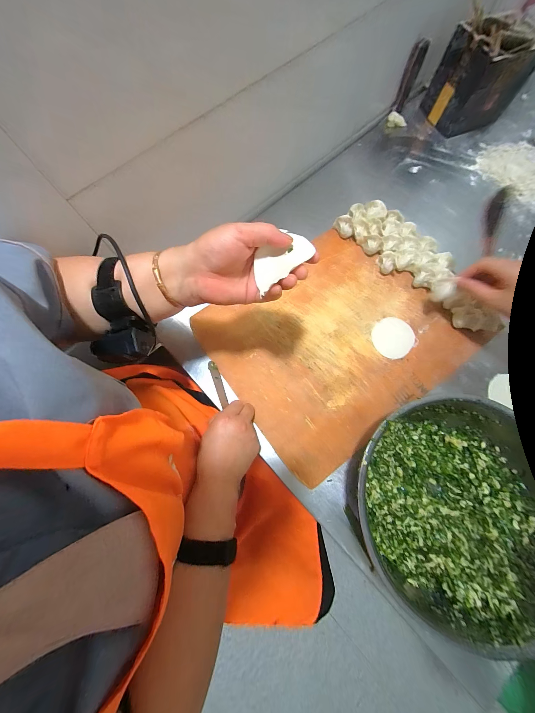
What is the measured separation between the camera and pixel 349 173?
57.7cm

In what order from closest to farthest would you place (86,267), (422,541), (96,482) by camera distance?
1. (96,482)
2. (86,267)
3. (422,541)

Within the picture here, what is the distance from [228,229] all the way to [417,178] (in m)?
0.569

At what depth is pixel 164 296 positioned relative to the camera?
27.3cm

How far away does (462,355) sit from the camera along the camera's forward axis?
0.441 metres

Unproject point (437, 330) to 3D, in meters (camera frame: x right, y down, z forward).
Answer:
(0.311, -0.048, 0.455)

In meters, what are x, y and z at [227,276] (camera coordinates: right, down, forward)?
(-0.044, -0.088, 0.272)

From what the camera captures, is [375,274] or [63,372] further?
[375,274]

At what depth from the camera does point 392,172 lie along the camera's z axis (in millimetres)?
575

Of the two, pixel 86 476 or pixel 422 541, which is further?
pixel 422 541

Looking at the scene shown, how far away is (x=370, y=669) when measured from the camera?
0.828 m

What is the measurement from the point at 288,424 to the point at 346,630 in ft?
3.323

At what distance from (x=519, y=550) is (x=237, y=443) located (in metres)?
0.406

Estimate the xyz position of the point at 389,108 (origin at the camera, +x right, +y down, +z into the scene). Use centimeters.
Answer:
(29.7, -60.3, 60.3)

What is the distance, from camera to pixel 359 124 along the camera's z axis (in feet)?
1.879

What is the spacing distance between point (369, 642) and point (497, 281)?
1.208m

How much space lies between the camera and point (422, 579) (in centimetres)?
34.5

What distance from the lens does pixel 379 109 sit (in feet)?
1.912

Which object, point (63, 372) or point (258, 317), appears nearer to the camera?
point (63, 372)

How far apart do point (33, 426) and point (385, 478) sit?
40.7cm

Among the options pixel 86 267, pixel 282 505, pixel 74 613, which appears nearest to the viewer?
pixel 74 613

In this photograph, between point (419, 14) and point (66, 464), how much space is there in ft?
2.841

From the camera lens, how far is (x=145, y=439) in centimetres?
22.2
